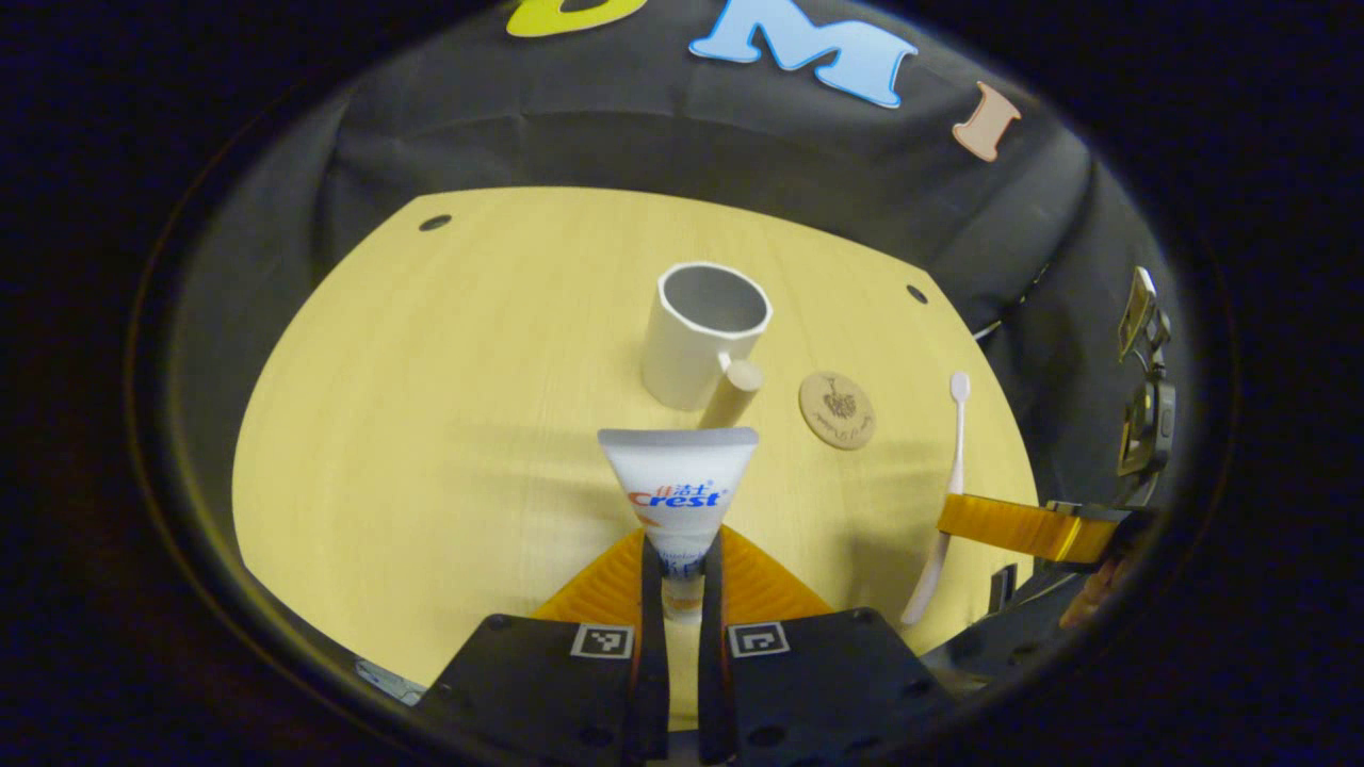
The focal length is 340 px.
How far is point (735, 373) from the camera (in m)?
0.191
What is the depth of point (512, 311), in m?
0.307
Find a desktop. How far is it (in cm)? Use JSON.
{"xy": [426, 426], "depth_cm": 22.0}
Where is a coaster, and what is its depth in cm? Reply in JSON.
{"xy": [838, 409], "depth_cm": 32.1}
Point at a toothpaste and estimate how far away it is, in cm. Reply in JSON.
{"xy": [679, 490], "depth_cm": 9.1}
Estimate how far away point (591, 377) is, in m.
0.283
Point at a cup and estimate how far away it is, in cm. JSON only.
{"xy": [703, 332], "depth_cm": 20.8}
